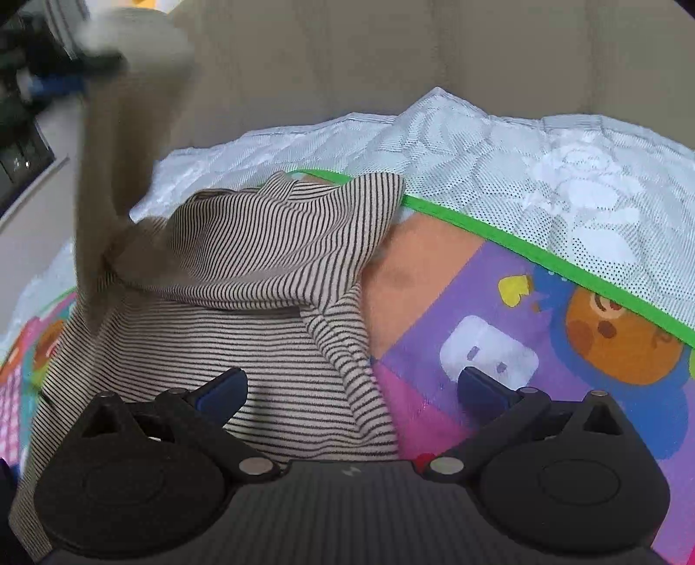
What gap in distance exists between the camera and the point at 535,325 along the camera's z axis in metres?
0.135

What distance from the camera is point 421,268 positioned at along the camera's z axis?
0.181 metres

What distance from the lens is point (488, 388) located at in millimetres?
100

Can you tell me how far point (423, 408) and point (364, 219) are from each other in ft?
0.394

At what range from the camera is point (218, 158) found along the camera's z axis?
0.454m

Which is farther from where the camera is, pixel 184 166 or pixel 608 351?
pixel 184 166

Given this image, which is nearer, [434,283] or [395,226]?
[434,283]

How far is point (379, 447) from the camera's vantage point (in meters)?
0.121

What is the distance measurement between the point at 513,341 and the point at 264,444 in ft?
0.409

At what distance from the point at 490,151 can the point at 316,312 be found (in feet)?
0.687

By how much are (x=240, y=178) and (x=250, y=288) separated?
0.255 m

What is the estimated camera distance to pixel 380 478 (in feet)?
0.174

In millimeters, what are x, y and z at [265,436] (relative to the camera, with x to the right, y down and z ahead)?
(-42, 68, 141)

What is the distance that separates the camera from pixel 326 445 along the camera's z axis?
0.430 feet

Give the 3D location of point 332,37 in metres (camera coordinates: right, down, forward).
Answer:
(-0.029, -0.329, 0.324)

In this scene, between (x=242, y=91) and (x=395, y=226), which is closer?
(x=395, y=226)

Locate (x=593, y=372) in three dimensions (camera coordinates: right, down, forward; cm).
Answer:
(10.6, 3.5, 11.2)

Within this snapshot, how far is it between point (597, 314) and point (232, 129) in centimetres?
59.9

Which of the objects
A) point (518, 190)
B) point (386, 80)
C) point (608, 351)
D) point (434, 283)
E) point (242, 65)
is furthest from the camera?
point (242, 65)

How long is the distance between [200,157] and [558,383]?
0.615 meters

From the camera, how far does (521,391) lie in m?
0.087

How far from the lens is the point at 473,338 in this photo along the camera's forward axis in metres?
0.141

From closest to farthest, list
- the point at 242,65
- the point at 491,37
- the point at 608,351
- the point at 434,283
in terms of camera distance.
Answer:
the point at 608,351 < the point at 434,283 < the point at 491,37 < the point at 242,65
